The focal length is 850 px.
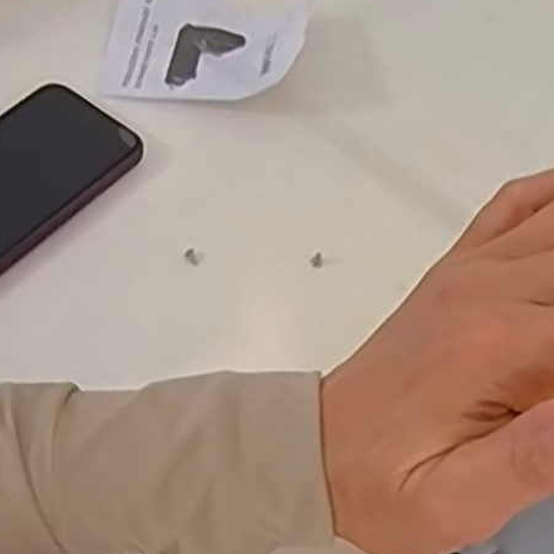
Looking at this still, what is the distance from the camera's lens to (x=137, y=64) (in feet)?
1.738

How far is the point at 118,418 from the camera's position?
0.268m

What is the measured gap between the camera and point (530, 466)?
204 mm

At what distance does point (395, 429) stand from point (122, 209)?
10.52 inches

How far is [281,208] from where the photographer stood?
1.549 ft

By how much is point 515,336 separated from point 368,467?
5.3 centimetres

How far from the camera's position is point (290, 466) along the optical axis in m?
0.252

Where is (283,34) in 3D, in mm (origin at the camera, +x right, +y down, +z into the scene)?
(1, -144, 538)

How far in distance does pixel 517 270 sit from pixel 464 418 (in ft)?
0.150

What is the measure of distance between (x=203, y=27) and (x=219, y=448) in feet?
1.162

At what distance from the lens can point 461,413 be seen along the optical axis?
22.5cm

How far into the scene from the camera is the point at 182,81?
20.88 inches

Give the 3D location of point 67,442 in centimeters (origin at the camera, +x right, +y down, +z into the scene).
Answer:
(-6.6, 5.3, 25.9)

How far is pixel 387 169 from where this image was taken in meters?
0.495

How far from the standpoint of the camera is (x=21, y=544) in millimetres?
256

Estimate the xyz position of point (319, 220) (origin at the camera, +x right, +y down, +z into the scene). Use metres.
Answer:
(0.021, -0.029, 0.470)
